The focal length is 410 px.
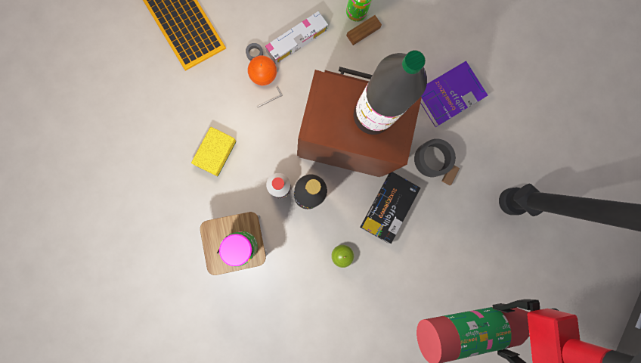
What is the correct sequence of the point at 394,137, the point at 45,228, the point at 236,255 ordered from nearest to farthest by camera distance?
the point at 236,255, the point at 394,137, the point at 45,228

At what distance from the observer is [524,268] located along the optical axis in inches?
45.11

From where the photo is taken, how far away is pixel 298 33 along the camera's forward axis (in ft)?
3.680

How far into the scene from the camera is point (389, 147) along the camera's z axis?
89.6 centimetres

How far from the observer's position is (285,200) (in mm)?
1118

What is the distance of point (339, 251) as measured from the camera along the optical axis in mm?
1064

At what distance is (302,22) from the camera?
1125mm

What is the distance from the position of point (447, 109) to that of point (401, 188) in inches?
10.43

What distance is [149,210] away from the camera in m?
1.091

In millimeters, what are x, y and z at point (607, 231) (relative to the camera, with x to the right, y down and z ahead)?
(825, 145, 1172)

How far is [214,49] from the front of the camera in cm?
113.0

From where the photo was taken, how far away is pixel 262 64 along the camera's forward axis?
3.526ft

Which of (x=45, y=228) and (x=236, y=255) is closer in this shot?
(x=236, y=255)

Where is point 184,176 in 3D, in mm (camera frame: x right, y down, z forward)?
(-370, -13, 1105)

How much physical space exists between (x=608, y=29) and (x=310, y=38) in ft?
2.969

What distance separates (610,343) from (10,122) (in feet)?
5.746

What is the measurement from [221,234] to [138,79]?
52.5cm

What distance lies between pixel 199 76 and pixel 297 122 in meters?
0.299

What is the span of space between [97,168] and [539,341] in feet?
3.555

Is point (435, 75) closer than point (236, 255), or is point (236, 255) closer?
point (236, 255)

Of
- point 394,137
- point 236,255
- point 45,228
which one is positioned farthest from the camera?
point 45,228

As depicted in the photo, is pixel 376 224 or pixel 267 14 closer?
pixel 376 224

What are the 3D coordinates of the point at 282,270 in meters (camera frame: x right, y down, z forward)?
(-0.103, 0.240, 1.100)
